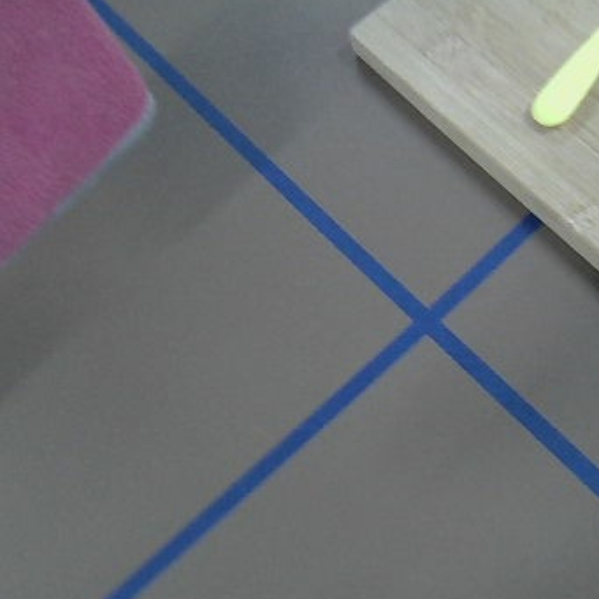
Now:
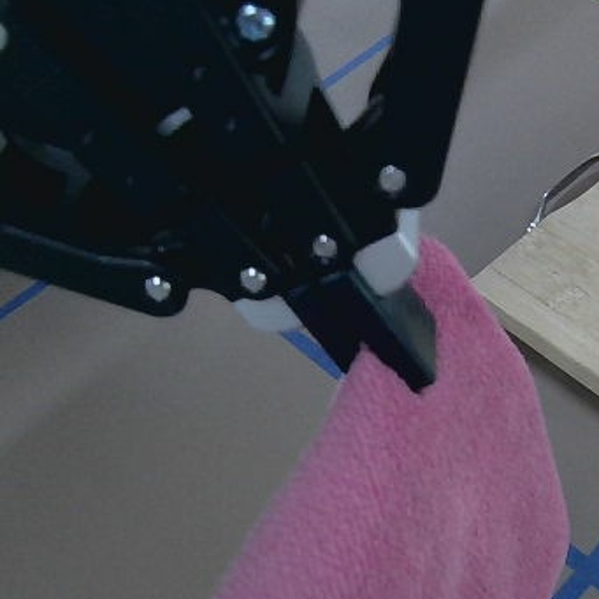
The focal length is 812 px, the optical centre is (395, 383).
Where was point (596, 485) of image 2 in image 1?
[446, 242]
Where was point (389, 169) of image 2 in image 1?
out of view
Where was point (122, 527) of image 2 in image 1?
[7, 271]
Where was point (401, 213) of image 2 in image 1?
out of view
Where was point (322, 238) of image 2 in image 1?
out of view
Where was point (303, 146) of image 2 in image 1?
moved
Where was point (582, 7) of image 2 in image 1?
out of view
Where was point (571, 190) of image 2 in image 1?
out of view
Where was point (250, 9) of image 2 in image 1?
out of view
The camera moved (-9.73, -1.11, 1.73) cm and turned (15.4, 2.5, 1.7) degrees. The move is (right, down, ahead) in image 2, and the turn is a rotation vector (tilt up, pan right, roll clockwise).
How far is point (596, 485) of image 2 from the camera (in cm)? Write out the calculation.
Same point in image 1: (446, 242)
Lens distortion: small
With the camera's turn undone = (446, 242) rotated by (-15.4, -2.5, -1.7) degrees = (409, 461)
Parallax in x = 409 - 596 = -187 px
Pixels from centre = 409 - 395 = 14 px
Depth = (focal length * move right - pixels from centre * move ahead) / parallax = (812 * (-9.73) - 14 * 1.73) / (-187) = (-7900.76 - 24.22) / (-187) = -7924.98 / (-187) = 42.4 cm
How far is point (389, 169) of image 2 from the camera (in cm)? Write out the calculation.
Same point in image 1: out of view, so can't triangulate
Depth by eye: about 14.2 cm
